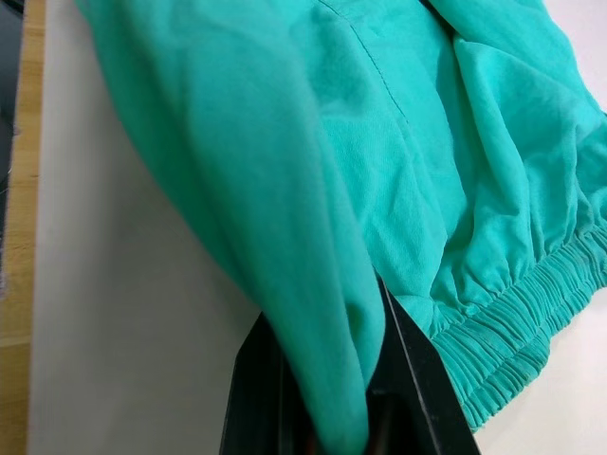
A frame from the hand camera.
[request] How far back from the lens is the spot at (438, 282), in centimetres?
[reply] 11.0 cm
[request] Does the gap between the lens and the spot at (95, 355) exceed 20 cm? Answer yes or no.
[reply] no
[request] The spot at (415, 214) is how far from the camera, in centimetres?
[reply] 10.5 cm
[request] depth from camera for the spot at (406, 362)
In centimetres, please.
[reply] 6.1 cm
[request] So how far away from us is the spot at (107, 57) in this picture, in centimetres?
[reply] 11.4 cm
